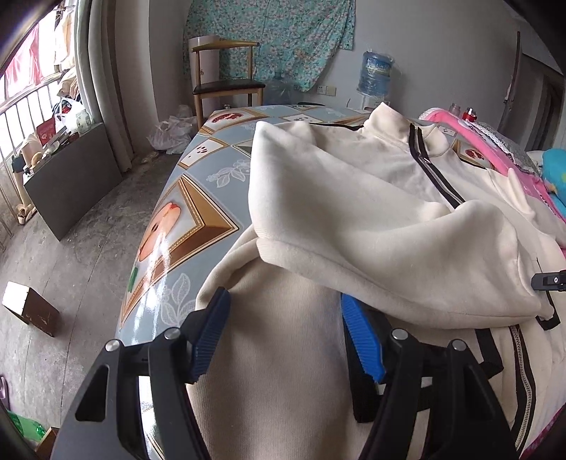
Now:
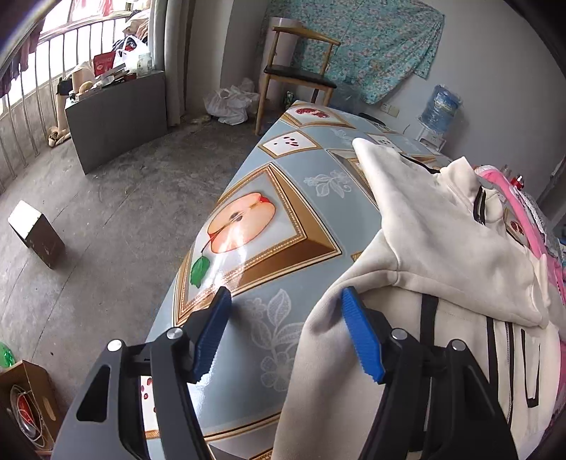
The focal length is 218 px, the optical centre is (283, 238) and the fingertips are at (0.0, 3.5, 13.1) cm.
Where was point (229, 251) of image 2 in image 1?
[148, 256]
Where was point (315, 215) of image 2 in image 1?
[214, 205]
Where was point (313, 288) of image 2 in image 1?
[210, 265]
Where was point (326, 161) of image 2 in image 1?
[231, 155]
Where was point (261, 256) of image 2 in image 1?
[168, 251]
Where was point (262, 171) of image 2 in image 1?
[176, 184]
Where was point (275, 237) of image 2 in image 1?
[178, 233]
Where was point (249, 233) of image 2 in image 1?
[161, 236]
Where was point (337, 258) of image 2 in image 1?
[233, 234]
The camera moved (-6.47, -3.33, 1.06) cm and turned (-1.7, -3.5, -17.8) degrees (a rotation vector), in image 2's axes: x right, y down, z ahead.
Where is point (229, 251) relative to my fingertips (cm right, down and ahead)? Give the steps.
Match in image 1: (148, 256)
Lens distortion: too large to triangulate
Estimated depth ~ 15.8 cm
Right of the camera = (x - centre x) * depth / focal length = (229 - 283) * 15.8 / 218 = -3.9 cm
Down from the camera = (y - centre y) * depth / focal length = (251 - 238) * 15.8 / 218 = 0.9 cm
Offset = (right, down, depth) - fingertips = (-3.9, 0.9, 15.8) - (0.0, 3.5, 13.1) = (-3.9, -2.6, 2.7) cm
If I closed now, would that point be between the fingertips? no
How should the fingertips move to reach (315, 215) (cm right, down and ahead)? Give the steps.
Match in image 1: (214, 205)
Lens distortion: small
Without the rotation = (214, 205) rotated by (1.7, 3.5, 17.8) degrees = (242, 182)
Disparity in x = 242 - 315 = -73 px
Pixels from centre = 242 - 283 = -41 px
Depth = (focal length * move right - pixels from centre * move ahead) / disparity = (218 * (-6.47) - (-41) * 1.06) / (-73) = (-1410.46 - (-43.46)) / (-73) = -1367 / (-73) = 18.7 cm
Right of the camera = (x - centre x) * depth / focal length = (315 - 283) * 18.7 / 218 = 2.7 cm
Down from the camera = (y - centre y) * depth / focal length = (215 - 238) * 18.7 / 218 = -2.0 cm
Offset = (right, down, depth) - fingertips = (2.7, -2.0, 18.7) - (0.0, 3.5, 13.1) = (2.7, -5.5, 5.6) cm
If I closed now, would that point be between the fingertips? no
